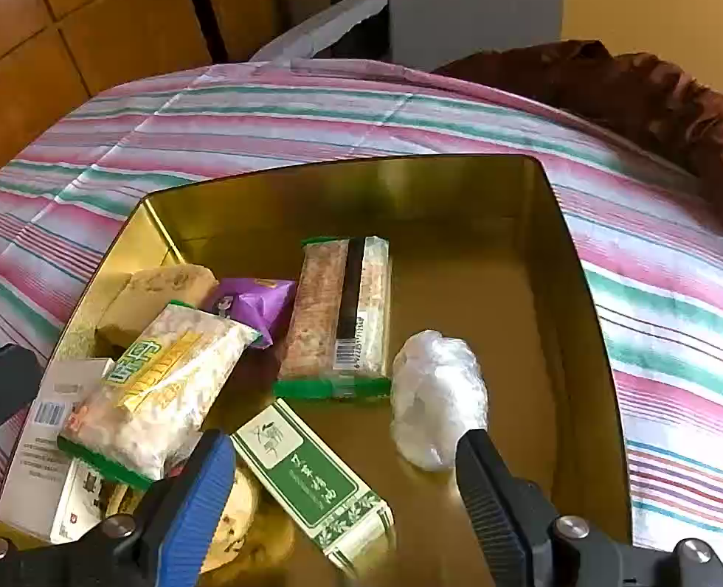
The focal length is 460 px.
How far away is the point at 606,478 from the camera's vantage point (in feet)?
0.483

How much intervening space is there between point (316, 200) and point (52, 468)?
8.95 inches

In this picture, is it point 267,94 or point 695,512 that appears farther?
point 267,94

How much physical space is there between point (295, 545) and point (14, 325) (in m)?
0.317

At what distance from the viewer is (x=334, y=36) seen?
0.732m

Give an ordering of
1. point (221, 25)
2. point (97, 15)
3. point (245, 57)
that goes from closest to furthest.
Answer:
point (97, 15) → point (221, 25) → point (245, 57)

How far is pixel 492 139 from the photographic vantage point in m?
0.362

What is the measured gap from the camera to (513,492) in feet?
0.280

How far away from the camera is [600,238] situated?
0.275m

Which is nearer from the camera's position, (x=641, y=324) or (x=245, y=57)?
(x=641, y=324)

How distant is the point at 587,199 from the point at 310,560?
0.968 ft

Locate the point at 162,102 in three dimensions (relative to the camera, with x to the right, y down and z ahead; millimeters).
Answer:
(-276, -273, 554)

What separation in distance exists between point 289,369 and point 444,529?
109 millimetres

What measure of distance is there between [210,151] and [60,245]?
0.179 m

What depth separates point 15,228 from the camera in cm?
42.1

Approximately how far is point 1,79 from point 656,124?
3.295ft

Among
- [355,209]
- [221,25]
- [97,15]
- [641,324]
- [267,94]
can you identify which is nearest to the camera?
[641,324]

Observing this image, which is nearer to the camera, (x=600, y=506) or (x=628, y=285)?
(x=600, y=506)

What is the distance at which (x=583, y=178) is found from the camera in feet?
1.034

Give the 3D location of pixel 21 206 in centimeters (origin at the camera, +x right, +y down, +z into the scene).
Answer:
(-43.5, -12.0, 45.7)

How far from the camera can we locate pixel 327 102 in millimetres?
449

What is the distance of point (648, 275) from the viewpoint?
0.251 metres

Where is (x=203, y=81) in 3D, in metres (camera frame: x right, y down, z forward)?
(-0.222, -0.307, 0.572)
